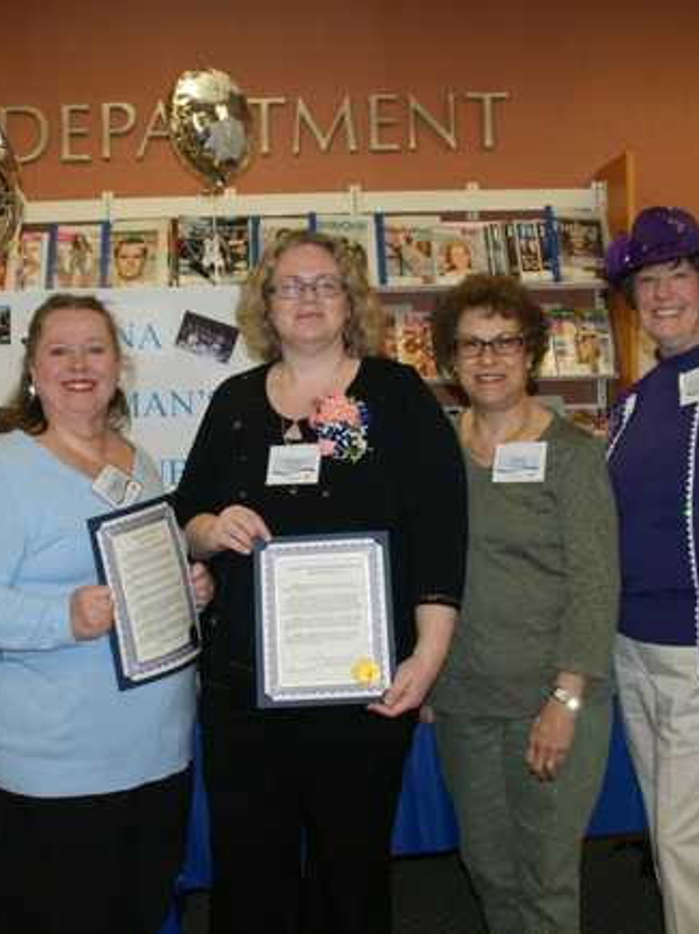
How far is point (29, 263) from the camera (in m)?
4.898
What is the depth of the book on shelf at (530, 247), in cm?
518.0
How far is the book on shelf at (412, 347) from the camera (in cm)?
507.4
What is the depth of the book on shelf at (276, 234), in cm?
508.2
